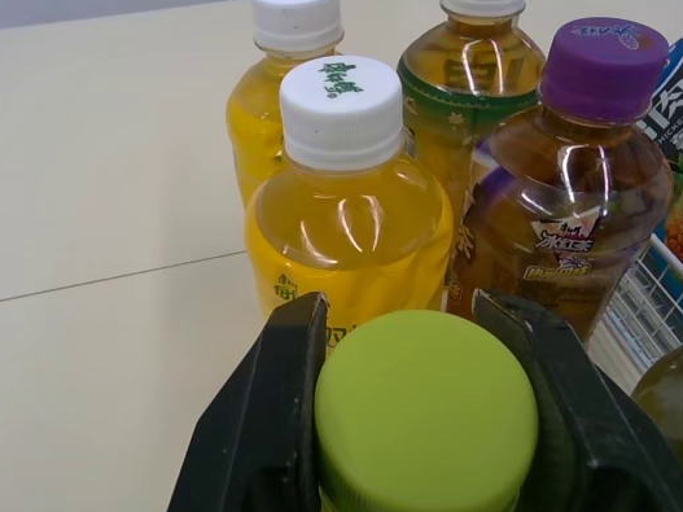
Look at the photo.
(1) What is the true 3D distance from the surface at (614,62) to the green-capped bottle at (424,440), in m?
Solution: 0.110 metres
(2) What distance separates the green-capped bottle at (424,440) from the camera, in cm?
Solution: 6.4 centimetres
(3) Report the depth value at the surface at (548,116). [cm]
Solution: 14.6 centimetres
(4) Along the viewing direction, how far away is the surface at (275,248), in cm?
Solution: 13.5 centimetres
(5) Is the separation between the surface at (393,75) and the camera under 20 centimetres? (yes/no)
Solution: yes
